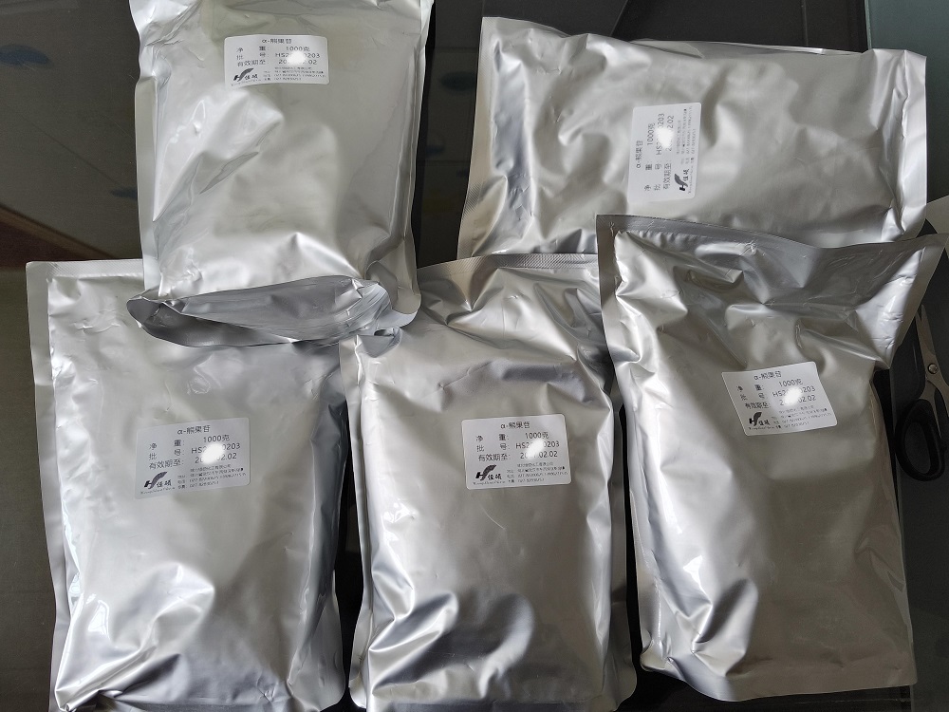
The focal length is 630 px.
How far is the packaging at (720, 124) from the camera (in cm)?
41.5
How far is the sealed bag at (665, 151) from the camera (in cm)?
41.5
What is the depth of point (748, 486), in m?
0.375
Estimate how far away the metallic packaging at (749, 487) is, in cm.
40.5
